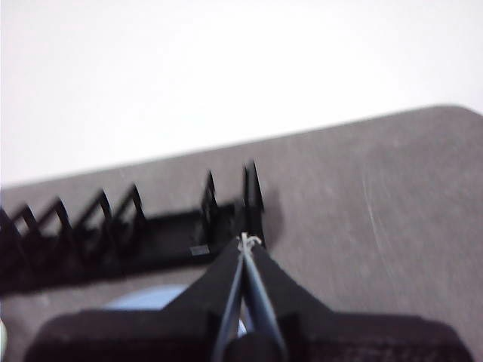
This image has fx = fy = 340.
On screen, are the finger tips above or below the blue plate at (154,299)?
Above
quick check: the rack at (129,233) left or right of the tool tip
Left
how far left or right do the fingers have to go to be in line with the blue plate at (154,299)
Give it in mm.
100 mm left
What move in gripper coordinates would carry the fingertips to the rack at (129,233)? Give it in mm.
164 mm left, 169 mm down, 301 mm forward
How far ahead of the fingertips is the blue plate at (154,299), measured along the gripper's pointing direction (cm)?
18.3 cm
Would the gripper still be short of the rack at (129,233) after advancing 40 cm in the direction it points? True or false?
False
